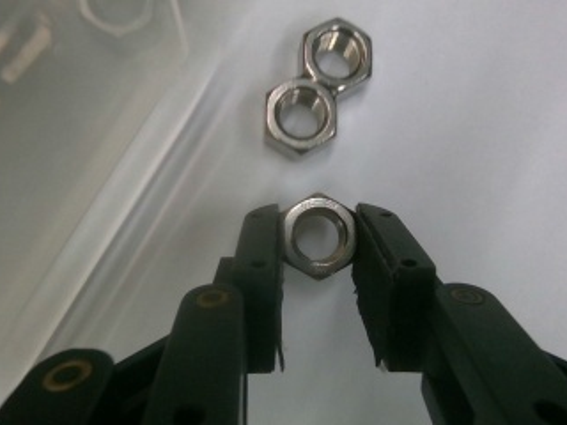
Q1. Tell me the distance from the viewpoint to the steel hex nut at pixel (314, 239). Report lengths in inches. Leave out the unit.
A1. 4.2

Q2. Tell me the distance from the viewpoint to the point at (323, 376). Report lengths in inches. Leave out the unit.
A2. 4.6

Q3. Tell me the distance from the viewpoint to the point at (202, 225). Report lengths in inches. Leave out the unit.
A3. 4.5

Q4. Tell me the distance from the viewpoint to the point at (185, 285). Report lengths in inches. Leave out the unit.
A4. 4.5

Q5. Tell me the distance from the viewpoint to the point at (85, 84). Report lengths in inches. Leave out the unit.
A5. 4.5

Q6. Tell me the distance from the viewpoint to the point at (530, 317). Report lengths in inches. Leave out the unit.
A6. 4.9

